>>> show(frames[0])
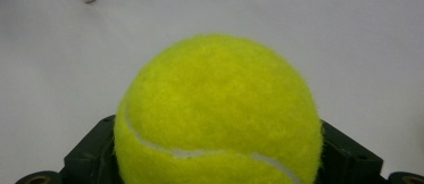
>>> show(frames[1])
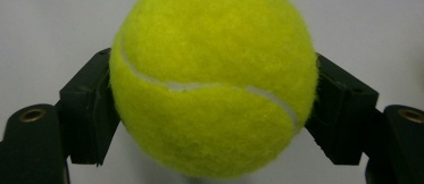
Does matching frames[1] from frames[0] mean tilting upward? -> no
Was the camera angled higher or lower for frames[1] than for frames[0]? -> lower
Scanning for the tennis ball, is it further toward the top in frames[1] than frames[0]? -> yes
